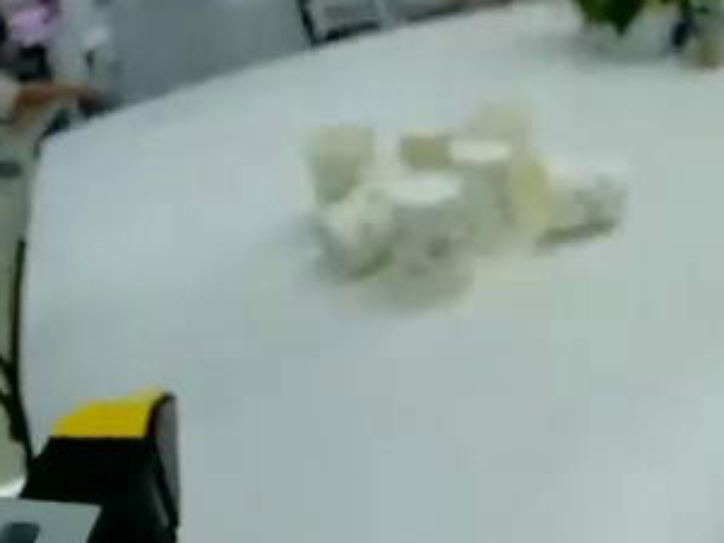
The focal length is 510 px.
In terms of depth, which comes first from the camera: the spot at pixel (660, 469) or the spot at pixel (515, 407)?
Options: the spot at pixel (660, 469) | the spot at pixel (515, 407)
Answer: the spot at pixel (660, 469)
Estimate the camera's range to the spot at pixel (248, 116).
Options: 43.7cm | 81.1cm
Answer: 81.1cm
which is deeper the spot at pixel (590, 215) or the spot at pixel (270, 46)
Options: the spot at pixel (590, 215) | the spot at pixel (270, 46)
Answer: the spot at pixel (270, 46)
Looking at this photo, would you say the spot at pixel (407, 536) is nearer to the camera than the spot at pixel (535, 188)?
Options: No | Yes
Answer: Yes
